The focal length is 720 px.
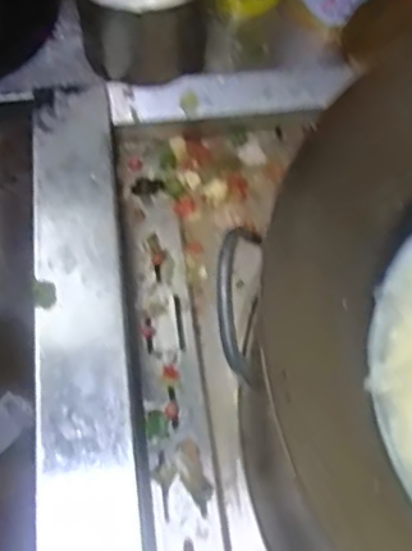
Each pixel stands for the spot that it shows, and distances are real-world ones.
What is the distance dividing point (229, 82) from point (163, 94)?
6.5 centimetres

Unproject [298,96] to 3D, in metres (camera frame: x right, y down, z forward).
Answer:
(0.091, -0.176, 0.687)

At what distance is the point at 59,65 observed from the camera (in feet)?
2.325

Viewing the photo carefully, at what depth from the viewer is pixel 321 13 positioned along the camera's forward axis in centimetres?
67.0

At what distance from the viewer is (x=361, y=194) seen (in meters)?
0.523

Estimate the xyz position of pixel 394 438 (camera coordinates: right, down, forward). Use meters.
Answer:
(0.127, 0.107, 0.506)

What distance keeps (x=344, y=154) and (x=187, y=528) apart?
0.954 ft

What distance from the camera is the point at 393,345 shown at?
53.4 centimetres

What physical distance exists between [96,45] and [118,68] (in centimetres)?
3.1

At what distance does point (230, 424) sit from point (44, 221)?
0.224m

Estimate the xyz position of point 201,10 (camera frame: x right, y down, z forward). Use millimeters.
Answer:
(-4, -233, 605)

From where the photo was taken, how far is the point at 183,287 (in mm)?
625

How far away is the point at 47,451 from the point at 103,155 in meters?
0.250

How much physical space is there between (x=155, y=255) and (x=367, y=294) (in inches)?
7.72

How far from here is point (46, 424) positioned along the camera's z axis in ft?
1.714

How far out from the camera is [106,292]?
22.13 inches

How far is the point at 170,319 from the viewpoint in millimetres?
624

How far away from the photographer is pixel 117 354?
538mm
